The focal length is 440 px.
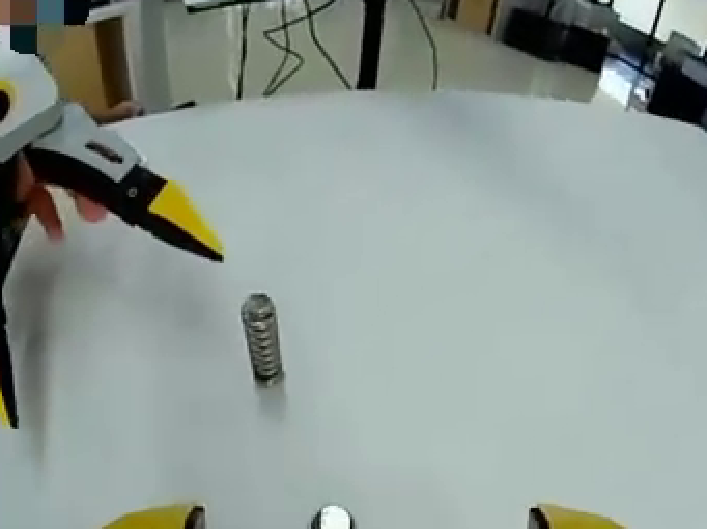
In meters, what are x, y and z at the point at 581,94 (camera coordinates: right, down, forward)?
(1.978, -1.557, 3.300)

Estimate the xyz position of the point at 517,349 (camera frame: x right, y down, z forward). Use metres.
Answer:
(0.101, 0.050, 0.253)

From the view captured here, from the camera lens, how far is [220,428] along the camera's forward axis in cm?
20.3

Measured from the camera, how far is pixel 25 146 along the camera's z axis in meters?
0.19

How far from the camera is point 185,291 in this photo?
0.27m

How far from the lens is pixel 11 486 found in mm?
158

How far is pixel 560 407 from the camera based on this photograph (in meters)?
0.22

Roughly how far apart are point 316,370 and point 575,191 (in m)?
0.34

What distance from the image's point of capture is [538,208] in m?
0.38

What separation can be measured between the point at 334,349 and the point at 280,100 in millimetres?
379

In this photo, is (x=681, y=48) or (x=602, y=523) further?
(x=681, y=48)

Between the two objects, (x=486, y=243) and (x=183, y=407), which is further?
(x=486, y=243)

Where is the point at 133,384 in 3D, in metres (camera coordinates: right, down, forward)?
(-0.123, 0.064, 0.217)

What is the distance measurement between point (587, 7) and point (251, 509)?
5266mm

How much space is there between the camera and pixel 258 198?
1.162ft

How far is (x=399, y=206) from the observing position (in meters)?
0.36

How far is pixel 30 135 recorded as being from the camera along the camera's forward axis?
180 mm

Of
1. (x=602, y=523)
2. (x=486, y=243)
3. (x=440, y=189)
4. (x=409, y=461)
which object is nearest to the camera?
(x=602, y=523)

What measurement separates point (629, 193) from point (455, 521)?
0.42m

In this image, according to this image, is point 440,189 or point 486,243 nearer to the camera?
point 486,243

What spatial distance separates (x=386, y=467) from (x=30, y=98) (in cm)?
25.4

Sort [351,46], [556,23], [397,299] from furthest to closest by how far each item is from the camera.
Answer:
1. [556,23]
2. [351,46]
3. [397,299]

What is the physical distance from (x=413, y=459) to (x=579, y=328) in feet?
0.51
